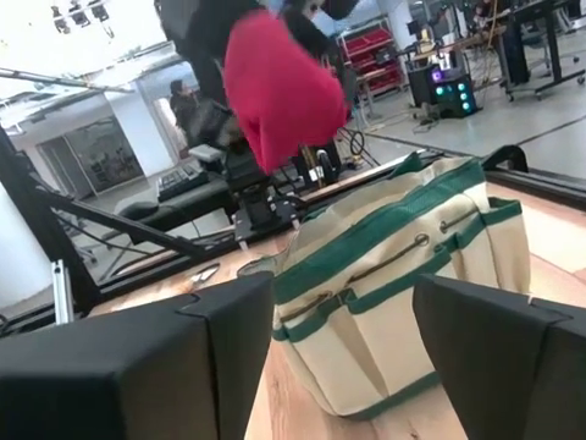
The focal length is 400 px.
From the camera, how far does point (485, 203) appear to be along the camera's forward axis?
296mm

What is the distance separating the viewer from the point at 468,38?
435.0 cm

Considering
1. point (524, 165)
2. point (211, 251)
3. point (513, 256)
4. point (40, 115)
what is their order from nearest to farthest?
point (513, 256), point (524, 165), point (211, 251), point (40, 115)

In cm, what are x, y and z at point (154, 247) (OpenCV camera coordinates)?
(-30.8, 6.1, 89.3)

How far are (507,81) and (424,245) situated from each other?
491.8 cm

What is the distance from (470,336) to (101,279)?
87.7 cm

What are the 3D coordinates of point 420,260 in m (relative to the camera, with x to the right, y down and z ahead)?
(0.087, 0.028, 0.265)

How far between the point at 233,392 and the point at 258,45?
20.1cm

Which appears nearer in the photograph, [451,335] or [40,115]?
[451,335]

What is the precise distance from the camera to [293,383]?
368 millimetres

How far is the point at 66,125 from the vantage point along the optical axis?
469.4 centimetres

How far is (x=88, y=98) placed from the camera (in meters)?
4.702

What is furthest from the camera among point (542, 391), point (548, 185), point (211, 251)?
point (211, 251)

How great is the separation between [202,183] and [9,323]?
1.833 feet

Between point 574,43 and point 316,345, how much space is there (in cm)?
593.0

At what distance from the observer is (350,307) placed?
25.3cm

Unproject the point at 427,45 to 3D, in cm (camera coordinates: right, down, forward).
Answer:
(161.6, -208.1, 466.7)

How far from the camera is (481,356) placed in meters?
0.076

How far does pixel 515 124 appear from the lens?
3.614 meters

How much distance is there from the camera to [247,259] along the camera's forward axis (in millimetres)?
700

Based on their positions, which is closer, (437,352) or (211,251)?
(437,352)

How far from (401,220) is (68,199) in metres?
0.640

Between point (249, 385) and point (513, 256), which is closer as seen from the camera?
point (249, 385)
